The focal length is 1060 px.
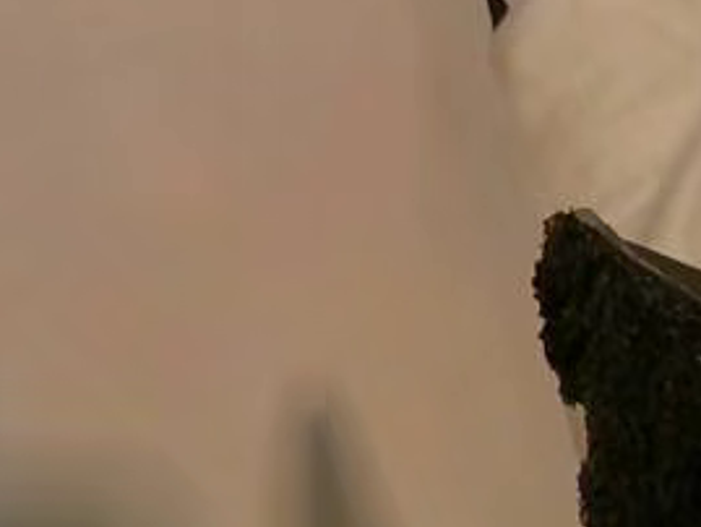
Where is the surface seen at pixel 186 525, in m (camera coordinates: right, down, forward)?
(-0.034, 0.054, 0.224)

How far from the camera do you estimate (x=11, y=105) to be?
0.24 m

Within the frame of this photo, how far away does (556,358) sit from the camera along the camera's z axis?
0.391 feet

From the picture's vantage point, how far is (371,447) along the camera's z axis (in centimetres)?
24.2

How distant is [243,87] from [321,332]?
65mm

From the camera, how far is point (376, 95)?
28.1 cm

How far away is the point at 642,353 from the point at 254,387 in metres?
0.15

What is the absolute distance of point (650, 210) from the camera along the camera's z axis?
39.3cm

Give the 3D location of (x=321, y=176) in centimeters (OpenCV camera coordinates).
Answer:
(-0.7, -2.2, 26.3)

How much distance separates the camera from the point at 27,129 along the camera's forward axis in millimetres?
242

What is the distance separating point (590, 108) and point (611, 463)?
1.062 feet

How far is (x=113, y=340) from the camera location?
0.23 m

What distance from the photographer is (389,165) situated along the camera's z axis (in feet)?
0.90

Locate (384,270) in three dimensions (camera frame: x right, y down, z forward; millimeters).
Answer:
(7, 1, 260)

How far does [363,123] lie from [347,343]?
60mm

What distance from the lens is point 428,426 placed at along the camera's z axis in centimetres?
24.9

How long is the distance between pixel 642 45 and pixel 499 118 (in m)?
0.13

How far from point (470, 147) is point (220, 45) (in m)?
0.08
